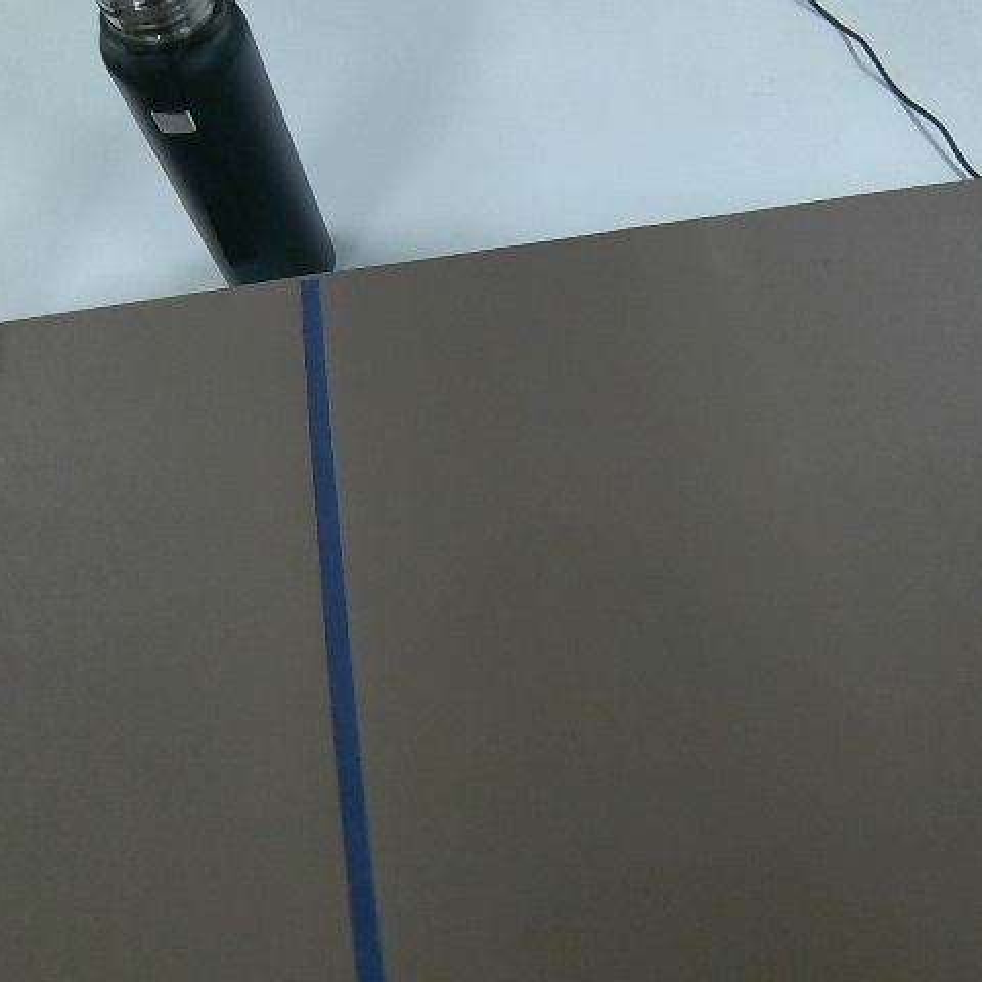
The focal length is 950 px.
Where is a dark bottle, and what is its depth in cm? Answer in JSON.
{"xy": [215, 134], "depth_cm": 48.6}
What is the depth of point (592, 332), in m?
0.483
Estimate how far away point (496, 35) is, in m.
0.713
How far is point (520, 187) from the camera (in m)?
0.649
